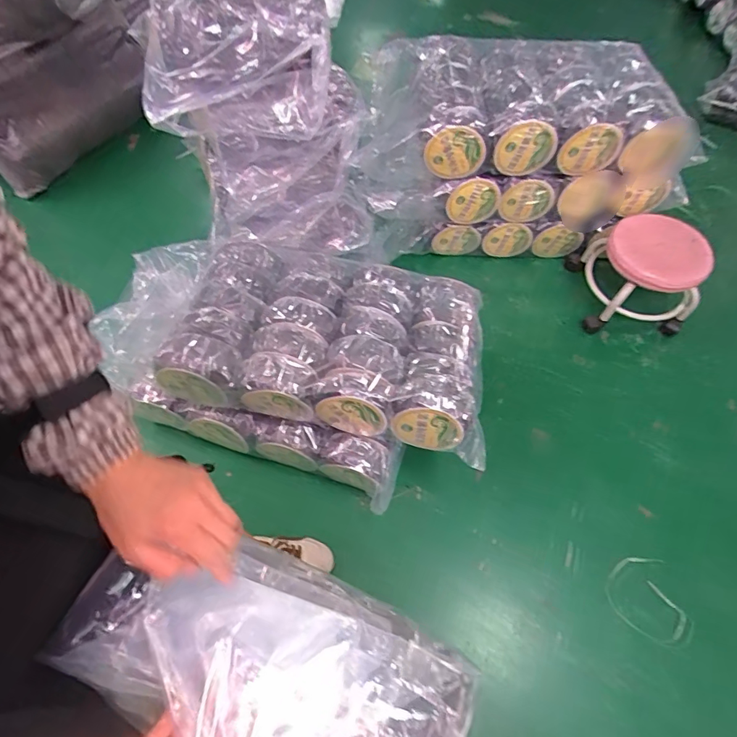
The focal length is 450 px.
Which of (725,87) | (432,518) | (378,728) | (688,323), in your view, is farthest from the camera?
(725,87)

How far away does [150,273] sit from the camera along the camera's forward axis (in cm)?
122.5

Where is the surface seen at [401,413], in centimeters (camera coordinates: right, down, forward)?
(6.9, 9.3, 94.7)

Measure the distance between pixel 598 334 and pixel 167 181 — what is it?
66.69 inches

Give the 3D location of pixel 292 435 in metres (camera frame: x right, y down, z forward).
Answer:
(-0.174, 0.154, 1.045)

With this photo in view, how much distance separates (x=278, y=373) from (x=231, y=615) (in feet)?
1.83

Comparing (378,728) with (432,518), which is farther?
(432,518)

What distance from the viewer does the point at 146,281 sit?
126.8 cm

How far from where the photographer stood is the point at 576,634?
3.284 ft

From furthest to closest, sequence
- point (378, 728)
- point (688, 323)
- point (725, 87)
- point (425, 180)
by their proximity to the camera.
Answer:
1. point (725, 87)
2. point (688, 323)
3. point (425, 180)
4. point (378, 728)

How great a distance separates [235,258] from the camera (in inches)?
42.16

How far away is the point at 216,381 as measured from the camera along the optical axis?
36.21 inches

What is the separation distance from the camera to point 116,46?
1573 mm

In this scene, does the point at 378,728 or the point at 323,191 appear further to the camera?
the point at 323,191

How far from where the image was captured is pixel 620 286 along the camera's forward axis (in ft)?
4.26

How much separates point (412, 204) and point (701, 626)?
1263 mm

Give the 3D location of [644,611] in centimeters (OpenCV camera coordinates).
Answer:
(62.1, 54.6, 102.0)

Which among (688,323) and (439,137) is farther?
(688,323)

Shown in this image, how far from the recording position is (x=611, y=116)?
43.94 inches

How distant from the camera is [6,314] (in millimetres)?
306

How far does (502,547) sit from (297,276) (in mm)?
805

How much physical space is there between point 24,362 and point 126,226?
1889mm

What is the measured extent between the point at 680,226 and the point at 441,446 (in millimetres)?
912
